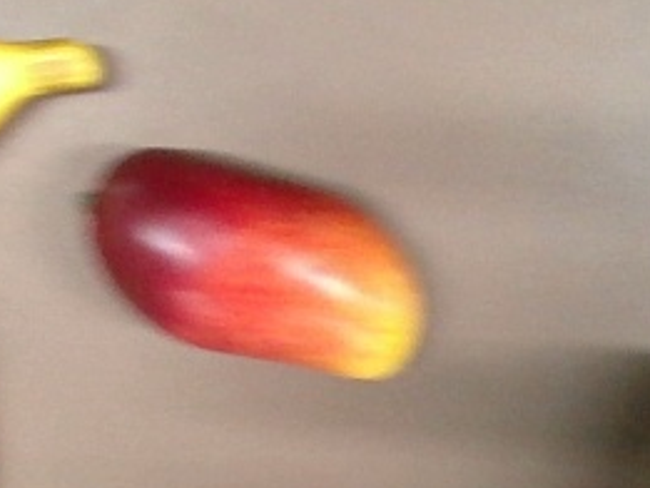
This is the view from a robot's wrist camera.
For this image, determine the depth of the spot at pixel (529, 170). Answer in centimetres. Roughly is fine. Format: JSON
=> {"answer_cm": 37}
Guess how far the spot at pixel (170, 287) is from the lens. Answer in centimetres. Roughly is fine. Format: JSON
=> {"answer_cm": 31}
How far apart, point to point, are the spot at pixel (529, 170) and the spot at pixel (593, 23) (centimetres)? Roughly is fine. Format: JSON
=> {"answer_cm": 6}
